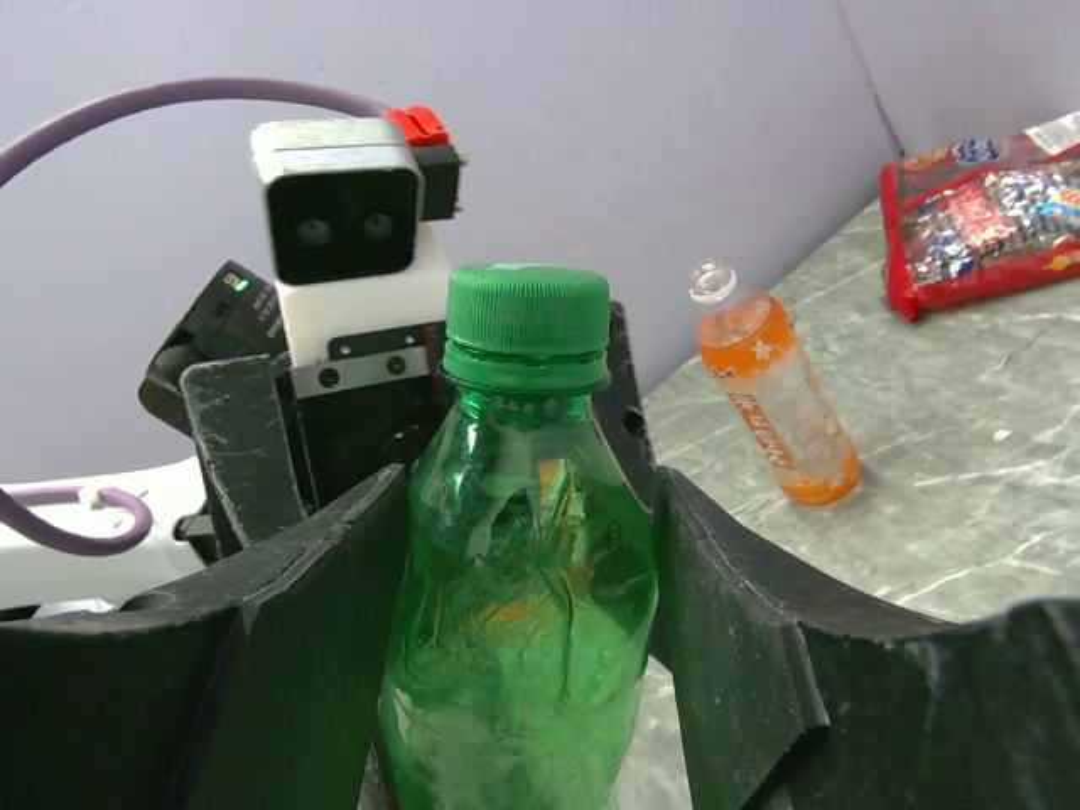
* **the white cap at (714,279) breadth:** 3 cm
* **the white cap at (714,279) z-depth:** 43 cm
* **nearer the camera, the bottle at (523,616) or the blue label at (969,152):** The bottle
